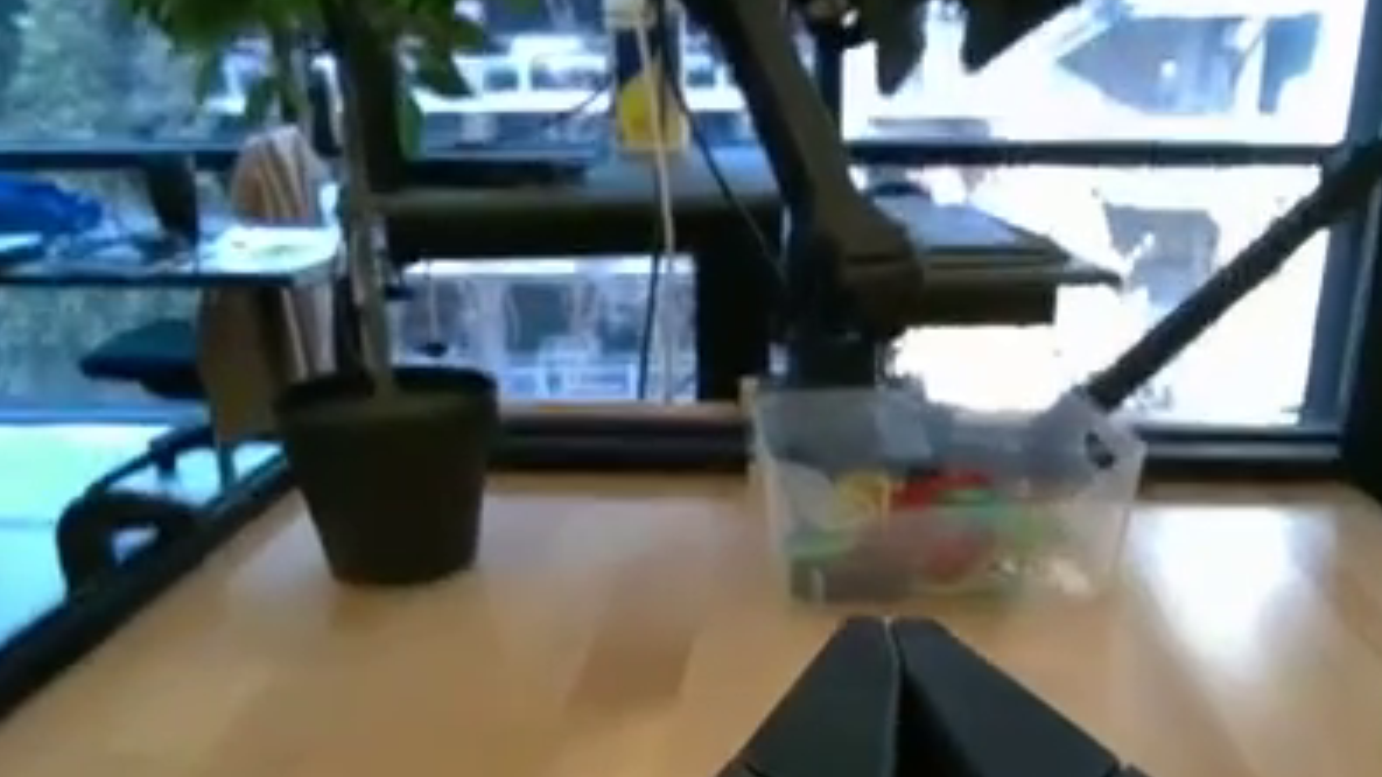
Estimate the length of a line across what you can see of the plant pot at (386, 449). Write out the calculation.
True span ≈ 9.7 cm
Edges: (295, 476), (484, 476)
Span in the image = 484 - 295 = 189 px
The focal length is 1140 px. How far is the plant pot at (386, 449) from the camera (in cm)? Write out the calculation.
Depth = focal length × true span / span in the image = 1140 × 9.7 / 189 = 58.5 cm
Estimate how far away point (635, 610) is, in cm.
59.0
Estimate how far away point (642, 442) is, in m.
0.807
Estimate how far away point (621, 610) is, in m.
0.590
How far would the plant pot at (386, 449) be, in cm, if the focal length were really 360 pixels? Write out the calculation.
Depth = focal length × true span / span in the image = 360 × 9.7 / 189 = 18.5 cm
